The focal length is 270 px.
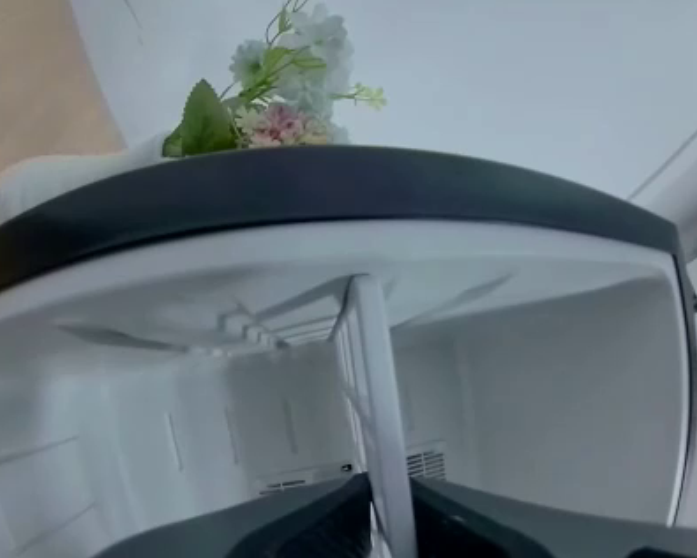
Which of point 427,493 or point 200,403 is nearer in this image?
point 427,493

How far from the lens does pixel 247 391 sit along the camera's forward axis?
0.233 m

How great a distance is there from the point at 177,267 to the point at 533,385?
21.9 cm

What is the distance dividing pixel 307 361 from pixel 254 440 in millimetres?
94

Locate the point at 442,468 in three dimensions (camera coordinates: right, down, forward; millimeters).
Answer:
(99, 201, 226)

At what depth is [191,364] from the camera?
0.762 ft

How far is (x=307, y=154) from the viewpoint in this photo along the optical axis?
6.0cm

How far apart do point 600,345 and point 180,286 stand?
0.197 meters

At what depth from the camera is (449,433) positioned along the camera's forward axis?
238 mm

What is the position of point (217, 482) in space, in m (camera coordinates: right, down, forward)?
(-0.137, 0.191, 0.203)

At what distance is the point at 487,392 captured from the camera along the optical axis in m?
0.213

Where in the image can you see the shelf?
(378, 458)

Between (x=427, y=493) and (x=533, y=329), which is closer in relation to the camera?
(x=427, y=493)

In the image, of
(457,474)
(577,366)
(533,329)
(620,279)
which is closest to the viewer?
(620,279)

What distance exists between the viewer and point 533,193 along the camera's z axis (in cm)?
6.8

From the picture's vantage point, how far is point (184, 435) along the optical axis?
0.214 m

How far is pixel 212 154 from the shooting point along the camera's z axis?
0.058 m

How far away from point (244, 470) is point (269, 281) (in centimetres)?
23.7
